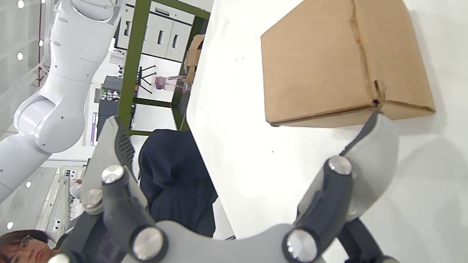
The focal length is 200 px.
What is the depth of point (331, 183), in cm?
6.8
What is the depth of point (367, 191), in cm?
7.1
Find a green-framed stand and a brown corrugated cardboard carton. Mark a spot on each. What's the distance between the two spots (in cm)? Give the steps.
Green-framed stand: pixel (129, 98), depth ≈ 83.9 cm
Brown corrugated cardboard carton: pixel (343, 58), depth ≈ 10.7 cm
Difference in the image plane ≈ 49.7 cm
Depth difference = 83.9 - 10.7 = 73.2 cm
Distance = √(difference in the image plane² + depth difference²) = √(49.7² + 73.2²) = 88.5 cm
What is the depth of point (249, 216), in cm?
29.9
